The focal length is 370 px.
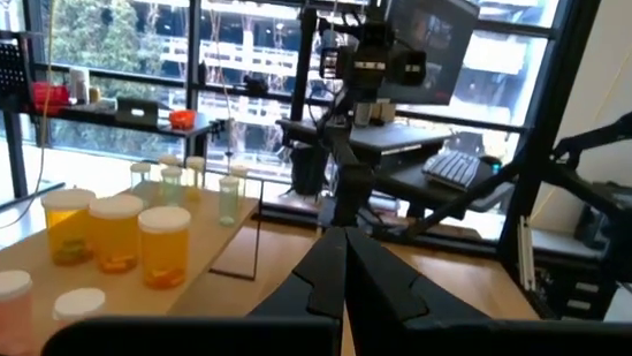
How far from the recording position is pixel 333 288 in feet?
0.22

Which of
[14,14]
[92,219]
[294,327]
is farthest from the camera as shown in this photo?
[14,14]

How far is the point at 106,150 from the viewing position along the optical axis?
3.61 meters

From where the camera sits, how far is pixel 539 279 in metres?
0.84

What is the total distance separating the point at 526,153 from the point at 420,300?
0.82 m

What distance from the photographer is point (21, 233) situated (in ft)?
7.25

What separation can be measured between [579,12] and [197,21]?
115.86 inches

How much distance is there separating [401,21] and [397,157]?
0.46 meters

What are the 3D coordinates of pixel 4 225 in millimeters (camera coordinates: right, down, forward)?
(-1951, 295, 2272)

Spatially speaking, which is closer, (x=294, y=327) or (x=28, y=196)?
(x=294, y=327)

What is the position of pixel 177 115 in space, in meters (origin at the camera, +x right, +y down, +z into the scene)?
(-0.833, -0.374, 2.234)

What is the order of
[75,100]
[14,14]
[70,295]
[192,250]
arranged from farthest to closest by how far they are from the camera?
[14,14], [75,100], [192,250], [70,295]

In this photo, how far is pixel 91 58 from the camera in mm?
3165

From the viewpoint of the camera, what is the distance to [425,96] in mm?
1366

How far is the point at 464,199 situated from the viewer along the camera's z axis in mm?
809

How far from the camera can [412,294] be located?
0.07 metres

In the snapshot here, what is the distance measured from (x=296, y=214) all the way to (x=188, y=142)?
65.01 inches

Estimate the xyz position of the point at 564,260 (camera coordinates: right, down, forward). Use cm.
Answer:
(55.8, 18.6, 83.4)

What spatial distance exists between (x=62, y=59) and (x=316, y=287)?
3944 millimetres

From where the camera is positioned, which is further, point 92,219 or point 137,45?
point 137,45

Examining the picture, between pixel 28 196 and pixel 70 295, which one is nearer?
pixel 70 295

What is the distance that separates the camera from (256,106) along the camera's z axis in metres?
3.22

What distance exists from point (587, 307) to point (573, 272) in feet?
0.29
